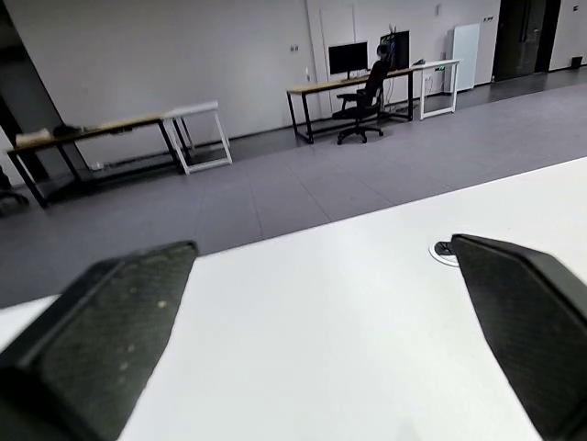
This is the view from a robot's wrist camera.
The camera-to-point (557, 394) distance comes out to 5.5 cm.
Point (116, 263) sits 6.1 cm from the camera.
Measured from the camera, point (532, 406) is 6.2 cm away.
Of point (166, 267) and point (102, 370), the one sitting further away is point (166, 267).
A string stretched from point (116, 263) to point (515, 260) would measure 9.3 cm.
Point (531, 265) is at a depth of 6.3 cm.
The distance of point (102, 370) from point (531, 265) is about 9.2 cm.
